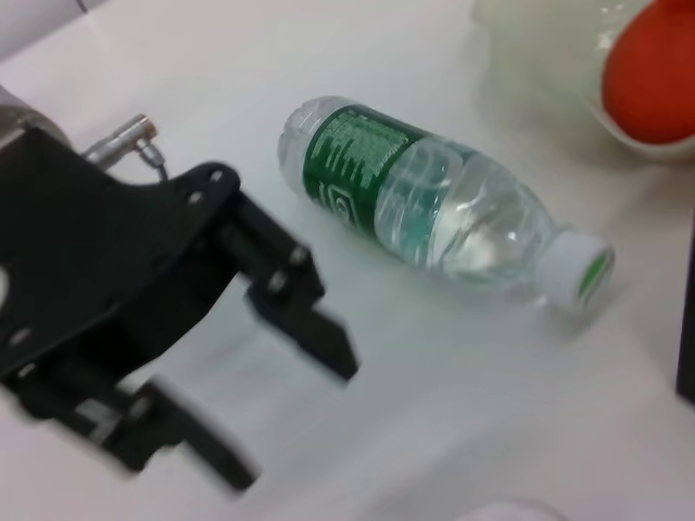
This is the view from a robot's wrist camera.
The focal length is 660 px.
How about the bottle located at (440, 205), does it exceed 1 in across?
Yes.
